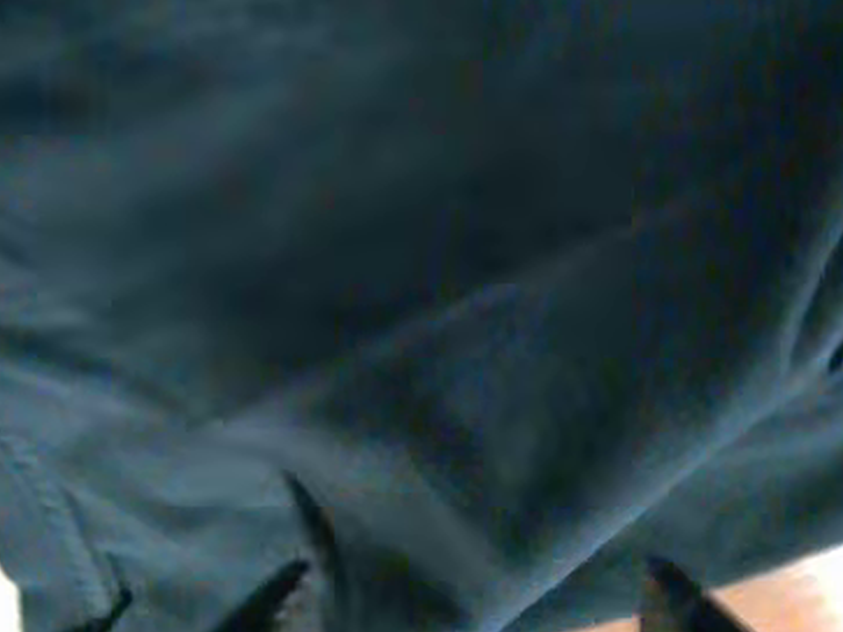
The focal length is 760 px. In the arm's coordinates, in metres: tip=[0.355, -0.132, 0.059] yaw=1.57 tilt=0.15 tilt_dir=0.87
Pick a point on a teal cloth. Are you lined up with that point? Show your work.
Teal cloth: at (507, 261)
Where the gripper would land: (446, 324)
Offset right in the image ≈ 0.012 m
Offset up in the image ≈ 0.012 m
Image right, in the arm's axes = (cos(yaw), sin(yaw)) = (cos(1.57), sin(1.57)) = (0.001, 1.000)
Image up, in the arm's axes = (-sin(yaw), cos(yaw)) = (-1.000, 0.001)
Move = offset right × image right + offset up × image up = 0.012 × (0.001, 1.000) + 0.012 × (-1.000, 0.001) = (-0.012, 0.012) m
New position = tip + move = (0.355, -0.132) + (-0.012, 0.012) = (0.343, -0.120) m
Length of the move = √((-0.012)² + 0.012²) = 0.017 m
Lined up (within 0.02 m)? 0.017 < 0.02, so yes
